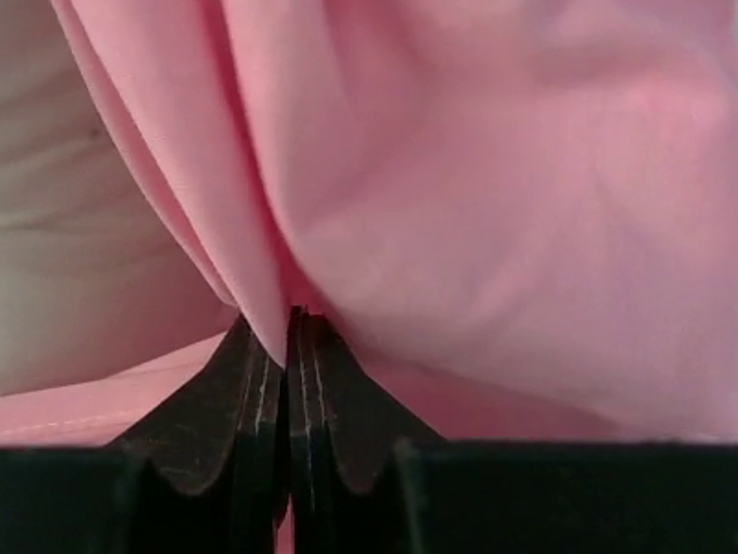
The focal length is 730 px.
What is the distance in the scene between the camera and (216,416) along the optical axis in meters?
0.09

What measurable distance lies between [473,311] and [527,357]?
1.6 centimetres

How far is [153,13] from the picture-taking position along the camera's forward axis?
0.449 ft

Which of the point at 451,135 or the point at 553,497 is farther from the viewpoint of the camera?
the point at 451,135

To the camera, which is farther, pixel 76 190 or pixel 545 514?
pixel 76 190

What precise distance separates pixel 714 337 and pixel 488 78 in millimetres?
75

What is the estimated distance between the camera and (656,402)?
0.17 meters

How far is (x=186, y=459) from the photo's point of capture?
0.235ft

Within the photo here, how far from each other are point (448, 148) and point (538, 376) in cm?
5.1

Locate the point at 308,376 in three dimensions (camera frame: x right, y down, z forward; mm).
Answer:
(-9, 14, 103)

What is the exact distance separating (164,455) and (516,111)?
0.348 feet

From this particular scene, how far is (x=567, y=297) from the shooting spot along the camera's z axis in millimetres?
156

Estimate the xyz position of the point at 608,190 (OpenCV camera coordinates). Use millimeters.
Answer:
(49, -18, 155)

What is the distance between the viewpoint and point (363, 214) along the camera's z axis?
142mm

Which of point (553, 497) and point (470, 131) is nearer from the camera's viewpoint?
point (553, 497)

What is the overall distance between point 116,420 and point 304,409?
0.10 m

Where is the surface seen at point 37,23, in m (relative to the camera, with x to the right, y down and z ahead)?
(-0.078, -0.060, 0.158)

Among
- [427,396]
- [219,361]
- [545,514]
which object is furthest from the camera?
[427,396]

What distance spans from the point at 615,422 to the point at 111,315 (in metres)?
0.13

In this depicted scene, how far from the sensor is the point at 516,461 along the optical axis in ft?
0.11

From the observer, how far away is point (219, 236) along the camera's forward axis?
0.13 m

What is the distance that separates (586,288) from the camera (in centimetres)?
15.7

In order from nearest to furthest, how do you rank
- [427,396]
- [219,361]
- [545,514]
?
[545,514], [219,361], [427,396]
